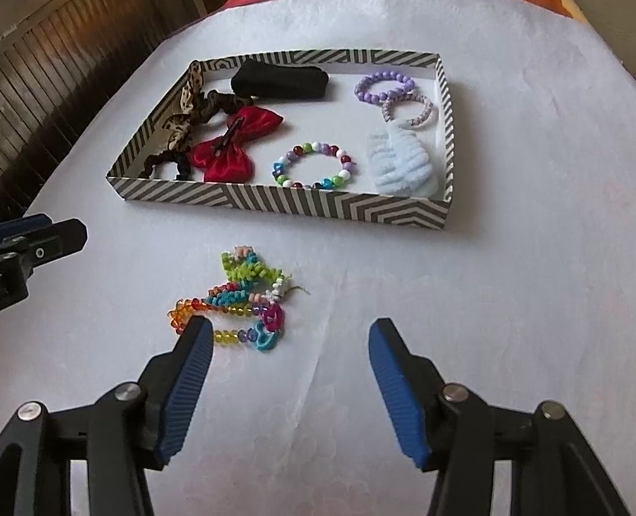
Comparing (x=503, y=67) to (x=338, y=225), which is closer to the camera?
(x=338, y=225)

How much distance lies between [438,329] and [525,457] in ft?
0.542

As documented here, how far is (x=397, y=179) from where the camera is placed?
0.255m

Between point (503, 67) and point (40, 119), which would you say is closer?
point (503, 67)

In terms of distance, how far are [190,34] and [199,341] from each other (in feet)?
1.947

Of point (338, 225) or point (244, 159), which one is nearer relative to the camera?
point (338, 225)

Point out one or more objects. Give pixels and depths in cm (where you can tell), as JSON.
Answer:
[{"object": "purple bead bracelet", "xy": [383, 86]}, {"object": "striped tray", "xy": [281, 200], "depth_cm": 27.3}, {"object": "red bow", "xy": [230, 149], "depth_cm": 32.3}, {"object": "multicolour bead bracelet", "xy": [315, 165]}]

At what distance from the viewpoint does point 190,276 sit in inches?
10.74

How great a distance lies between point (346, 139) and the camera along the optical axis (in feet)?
1.072

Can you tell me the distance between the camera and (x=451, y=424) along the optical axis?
2.86 inches

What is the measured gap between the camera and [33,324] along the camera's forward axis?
26.9 centimetres

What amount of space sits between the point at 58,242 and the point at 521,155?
37.4 cm

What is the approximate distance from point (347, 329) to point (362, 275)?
4.2cm

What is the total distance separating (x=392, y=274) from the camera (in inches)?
9.84

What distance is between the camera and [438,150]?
0.985ft

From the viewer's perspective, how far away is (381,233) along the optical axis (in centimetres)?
26.8

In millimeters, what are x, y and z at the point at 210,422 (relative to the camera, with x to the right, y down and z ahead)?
(-71, 114, 212)

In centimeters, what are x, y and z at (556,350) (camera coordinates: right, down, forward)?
(17.1, 6.9, 20.1)
